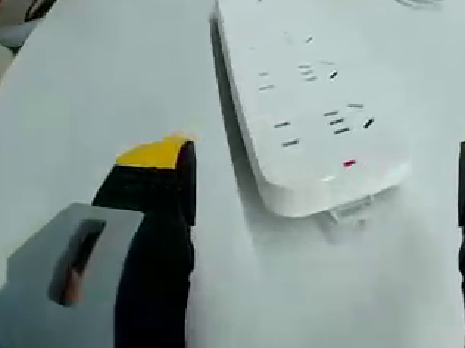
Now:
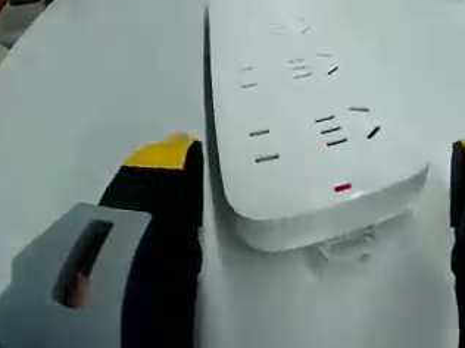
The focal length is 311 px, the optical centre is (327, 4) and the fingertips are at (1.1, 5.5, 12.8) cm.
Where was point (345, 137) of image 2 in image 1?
[347, 127]
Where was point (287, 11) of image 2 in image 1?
[290, 20]
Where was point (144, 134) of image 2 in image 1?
[146, 133]
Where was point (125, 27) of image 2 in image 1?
[135, 30]
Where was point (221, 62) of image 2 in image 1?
[239, 67]
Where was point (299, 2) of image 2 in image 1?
[299, 11]
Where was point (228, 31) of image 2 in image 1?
[242, 39]
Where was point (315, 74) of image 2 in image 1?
[319, 78]
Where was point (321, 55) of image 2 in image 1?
[323, 62]
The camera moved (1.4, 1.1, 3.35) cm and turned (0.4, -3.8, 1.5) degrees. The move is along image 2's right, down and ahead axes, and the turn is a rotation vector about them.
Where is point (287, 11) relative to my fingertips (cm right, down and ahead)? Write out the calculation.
In image 1: (290, 20)
Lens distortion: small
Corrected for the turn = (290, 20) rotated by (-0.4, 3.8, -1.5) degrees = (311, 23)
Disparity in x = 311 - 287 = 24 px
Pixels from centre = 311 - 327 = -16 px
Depth = (focal length * move right - pixels from centre * move ahead) / disparity = (311 * 1.4 - (-16) * 3.35) / 24 = (435.4 - (-53.6)) / 24 = 489 / 24 = 20.4 cm
Right of the camera = (x - centre x) * depth / focal length = (287 - 327) * 20.4 / 311 = -2.6 cm
Down from the camera = (y - centre y) * depth / focal length = (11 - 4) * 20.4 / 311 = 0.5 cm
Offset = (right, down, depth) - fingertips = (-2.6, 0.5, 20.4) - (1.1, 5.5, 12.8) = (-3.7, -5.0, 7.6) cm
Is that point where the fingertips would close? no
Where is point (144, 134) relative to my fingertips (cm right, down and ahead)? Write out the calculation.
In image 1: (146, 133)
Lens distortion: too large to triangulate
Depth by eye: about 13.5 cm
Right of the camera: about -9.7 cm
Down from the camera: about 6.9 cm
Offset = (right, down, depth) - fingertips = (-9.7, 6.9, 13.5) - (1.1, 5.5, 12.8) = (-10.8, 1.4, 0.7) cm
Is that point where the fingertips would close? no
